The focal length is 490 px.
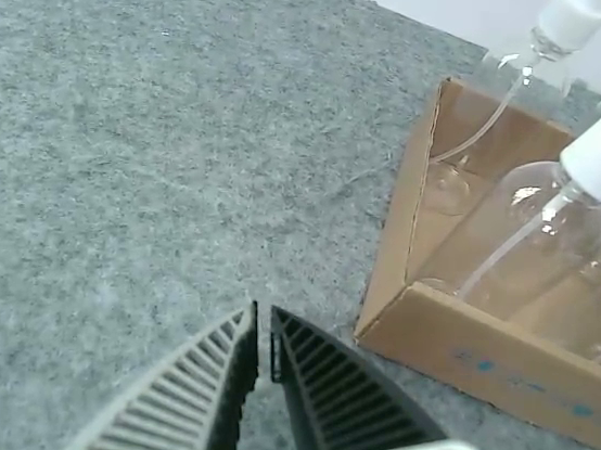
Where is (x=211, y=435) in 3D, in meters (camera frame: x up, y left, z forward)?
(-0.035, 0.015, 0.081)

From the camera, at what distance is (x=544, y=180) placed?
162 mm

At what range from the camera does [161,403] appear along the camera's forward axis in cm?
8.9

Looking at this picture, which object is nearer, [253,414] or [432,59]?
[253,414]

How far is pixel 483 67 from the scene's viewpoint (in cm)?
24.2

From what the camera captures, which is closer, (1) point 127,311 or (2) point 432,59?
(1) point 127,311

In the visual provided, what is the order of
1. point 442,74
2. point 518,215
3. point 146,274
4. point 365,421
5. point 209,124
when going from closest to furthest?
point 365,421, point 518,215, point 146,274, point 209,124, point 442,74

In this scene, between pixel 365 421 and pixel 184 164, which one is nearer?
pixel 365 421

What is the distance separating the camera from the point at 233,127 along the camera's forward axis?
0.934 feet

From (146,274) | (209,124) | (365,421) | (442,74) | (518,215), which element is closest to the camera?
(365,421)

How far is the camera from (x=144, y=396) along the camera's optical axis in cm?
9.1

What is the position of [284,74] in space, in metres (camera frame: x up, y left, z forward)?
(0.100, 0.010, 0.327)

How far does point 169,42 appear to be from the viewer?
0.313 metres

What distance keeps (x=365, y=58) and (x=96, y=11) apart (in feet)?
0.600

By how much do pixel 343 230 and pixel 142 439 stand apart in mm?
189

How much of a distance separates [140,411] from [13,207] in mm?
168

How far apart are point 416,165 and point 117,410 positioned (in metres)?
0.200

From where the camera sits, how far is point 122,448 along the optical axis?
3.09 inches

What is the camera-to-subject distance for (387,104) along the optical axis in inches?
13.37

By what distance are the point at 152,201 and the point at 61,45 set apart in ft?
0.397

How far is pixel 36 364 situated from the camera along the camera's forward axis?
7.21 inches

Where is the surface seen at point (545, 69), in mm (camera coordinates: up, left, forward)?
(71, -112, 223)

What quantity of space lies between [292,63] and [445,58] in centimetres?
14.0
